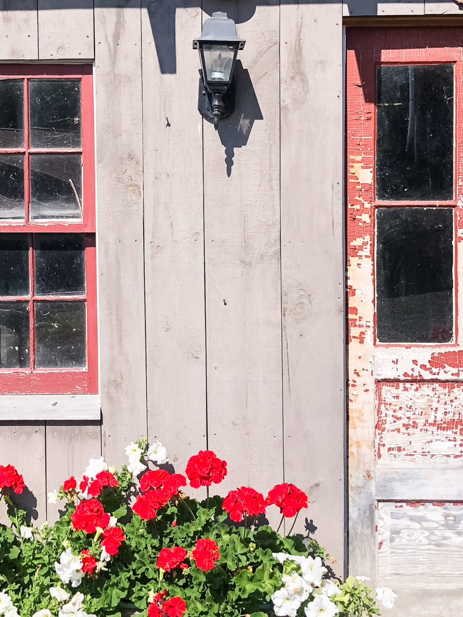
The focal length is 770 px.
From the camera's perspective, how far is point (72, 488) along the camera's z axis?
3.02m

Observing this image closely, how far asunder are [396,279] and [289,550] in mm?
1181

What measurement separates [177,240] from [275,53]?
0.86 metres

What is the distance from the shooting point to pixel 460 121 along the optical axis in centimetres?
327

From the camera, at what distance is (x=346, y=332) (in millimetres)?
3298

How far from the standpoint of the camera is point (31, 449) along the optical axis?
3.16m

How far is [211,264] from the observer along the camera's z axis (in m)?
3.14

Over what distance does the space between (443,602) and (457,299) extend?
4.12 feet

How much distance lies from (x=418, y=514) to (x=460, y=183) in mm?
1394

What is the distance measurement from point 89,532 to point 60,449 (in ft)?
1.54

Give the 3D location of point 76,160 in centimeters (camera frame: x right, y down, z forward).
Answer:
(-66, -63, 318)

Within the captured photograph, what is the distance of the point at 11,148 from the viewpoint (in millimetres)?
3136

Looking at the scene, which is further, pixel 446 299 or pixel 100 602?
pixel 446 299

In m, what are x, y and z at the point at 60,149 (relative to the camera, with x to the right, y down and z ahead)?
(-0.72, -0.67, 3.15)

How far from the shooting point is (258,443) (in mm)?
3231

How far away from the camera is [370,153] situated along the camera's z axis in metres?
3.27

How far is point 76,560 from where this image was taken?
2.84 meters

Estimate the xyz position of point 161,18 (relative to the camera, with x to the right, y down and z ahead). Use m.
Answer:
(-0.28, -1.18, 3.02)

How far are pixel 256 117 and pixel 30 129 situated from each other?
0.95 meters
